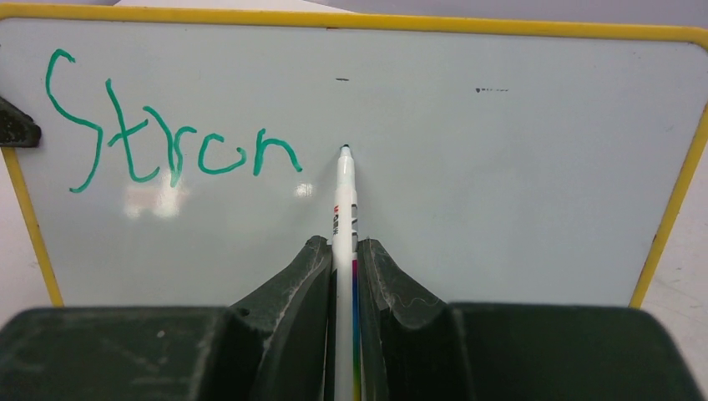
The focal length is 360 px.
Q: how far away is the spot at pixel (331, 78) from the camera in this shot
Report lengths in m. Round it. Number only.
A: 0.17
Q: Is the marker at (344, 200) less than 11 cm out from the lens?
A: no
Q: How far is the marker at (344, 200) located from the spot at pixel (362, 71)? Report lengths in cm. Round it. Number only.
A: 6
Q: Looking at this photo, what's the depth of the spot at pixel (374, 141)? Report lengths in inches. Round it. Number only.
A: 7
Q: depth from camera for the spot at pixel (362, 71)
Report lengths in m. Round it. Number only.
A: 0.17
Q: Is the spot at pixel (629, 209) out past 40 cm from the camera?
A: no
